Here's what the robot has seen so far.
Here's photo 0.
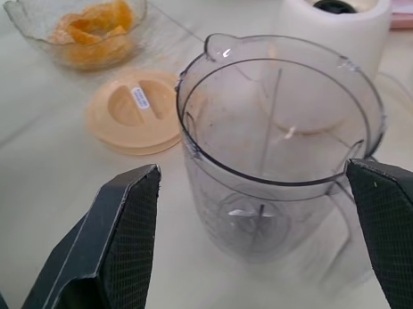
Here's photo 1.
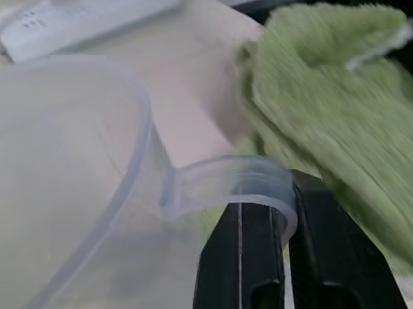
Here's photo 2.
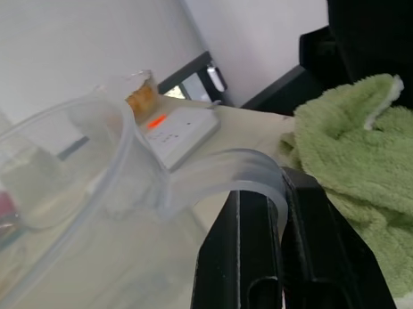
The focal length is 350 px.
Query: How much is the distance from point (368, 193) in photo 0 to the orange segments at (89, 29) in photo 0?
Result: Point (368, 193) in photo 0 and the orange segments at (89, 29) in photo 0 sit about 20.4 inches from each other.
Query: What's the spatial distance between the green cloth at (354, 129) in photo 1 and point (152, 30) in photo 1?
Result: Going straight from the green cloth at (354, 129) in photo 1 to point (152, 30) in photo 1 covers 9.7 inches.
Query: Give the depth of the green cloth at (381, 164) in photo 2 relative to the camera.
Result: The green cloth at (381, 164) in photo 2 is at a depth of 10.1 inches.
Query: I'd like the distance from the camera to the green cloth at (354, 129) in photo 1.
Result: The range from the camera to the green cloth at (354, 129) in photo 1 is 7.6 inches.
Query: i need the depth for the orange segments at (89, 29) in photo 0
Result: From where the picture was taken, the orange segments at (89, 29) in photo 0 is about 20.4 inches away.
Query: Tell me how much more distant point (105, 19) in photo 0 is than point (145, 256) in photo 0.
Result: Along the optical axis, point (105, 19) in photo 0 is offset behind point (145, 256) in photo 0 by 17.3 inches.
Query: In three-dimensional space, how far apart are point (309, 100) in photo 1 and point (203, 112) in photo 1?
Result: The Euclidean distance from point (309, 100) in photo 1 to point (203, 112) in photo 1 measures 3.3 inches.
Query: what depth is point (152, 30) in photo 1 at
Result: Point (152, 30) in photo 1 lies at roughly 14.3 inches from the camera.
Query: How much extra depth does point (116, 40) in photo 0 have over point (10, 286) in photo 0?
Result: The distance from the camera to point (116, 40) in photo 0 minus the distance to point (10, 286) in photo 0 comes out to 5.9 inches.
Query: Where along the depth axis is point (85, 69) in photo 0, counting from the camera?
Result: The depth of point (85, 69) in photo 0 is 19.1 inches.
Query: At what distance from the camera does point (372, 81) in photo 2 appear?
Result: Point (372, 81) in photo 2 is at a depth of 11.7 inches.
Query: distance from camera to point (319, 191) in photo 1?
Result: Along the camera's viewing axis, point (319, 191) in photo 1 is 3.0 inches out.
